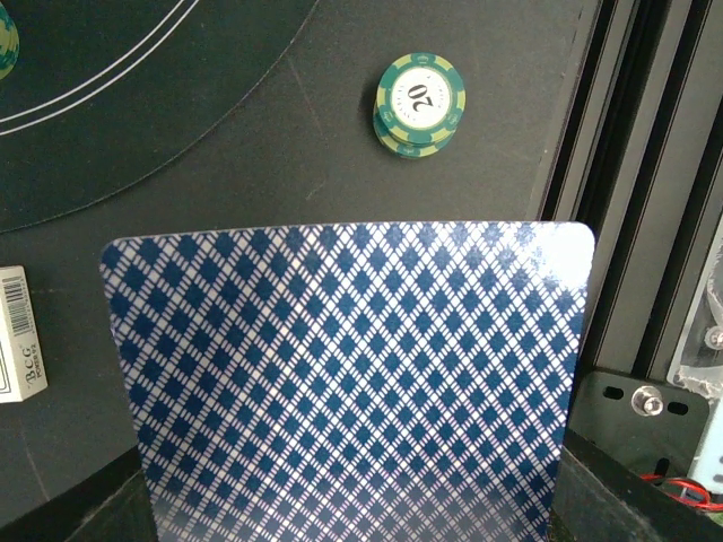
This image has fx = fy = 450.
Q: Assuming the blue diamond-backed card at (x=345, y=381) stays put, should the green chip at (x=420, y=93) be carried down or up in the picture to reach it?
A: Down
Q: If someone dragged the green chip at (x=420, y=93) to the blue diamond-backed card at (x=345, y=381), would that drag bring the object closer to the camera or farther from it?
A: Closer
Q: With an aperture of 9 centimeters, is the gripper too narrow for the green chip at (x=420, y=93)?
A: No
